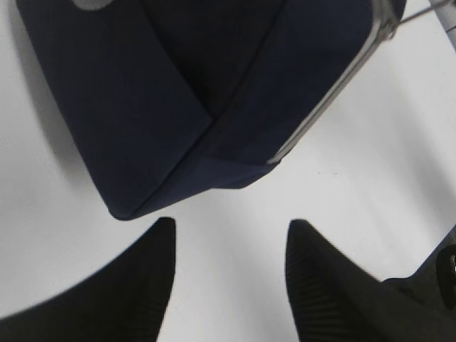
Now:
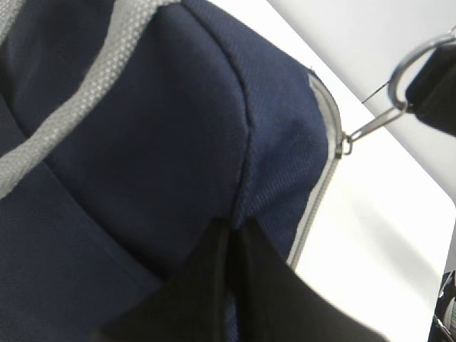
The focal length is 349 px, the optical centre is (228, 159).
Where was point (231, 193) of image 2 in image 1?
[272, 18]
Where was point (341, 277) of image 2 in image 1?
[365, 182]
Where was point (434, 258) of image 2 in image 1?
out of view
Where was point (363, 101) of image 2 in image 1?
[448, 29]
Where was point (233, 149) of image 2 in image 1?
out of view
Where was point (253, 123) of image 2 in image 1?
out of view
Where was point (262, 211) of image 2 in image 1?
[293, 40]
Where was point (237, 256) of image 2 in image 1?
on the gripper
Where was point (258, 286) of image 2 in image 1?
on the gripper
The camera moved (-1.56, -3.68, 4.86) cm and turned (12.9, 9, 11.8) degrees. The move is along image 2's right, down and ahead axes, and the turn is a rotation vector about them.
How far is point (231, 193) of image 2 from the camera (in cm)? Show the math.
In image 1: (272, 18)
Lens distortion: small
Without the rotation = (272, 18) rotated by (-12.9, -9, -11.8) degrees = (196, 103)
Shift in y = 103 - 193 = -90 px
Pixels from centre = 103 - 159 = -56 px
Depth = (focal length * move down - pixels from centre * move ahead) / shift = (349 * (-3.68) - (-56) * 4.86) / (-90) = (-1284.32 - (-272.16)) / (-90) = -1012.16 / (-90) = 11.2 cm
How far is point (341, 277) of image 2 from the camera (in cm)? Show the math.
In image 1: (365, 182)
Lens distortion: small
Without the rotation = (365, 182) rotated by (-12.9, -9, -11.8) degrees = (318, 237)
Shift in y = 237 - 277 = -40 px
Pixels from centre = 237 - 159 = 78 px
Depth = (focal length * move down - pixels from centre * move ahead) / shift = (349 * (-3.68) - 78 * 4.86) / (-40) = (-1284.32 - 379.08) / (-40) = -1663.4 / (-40) = 41.6 cm
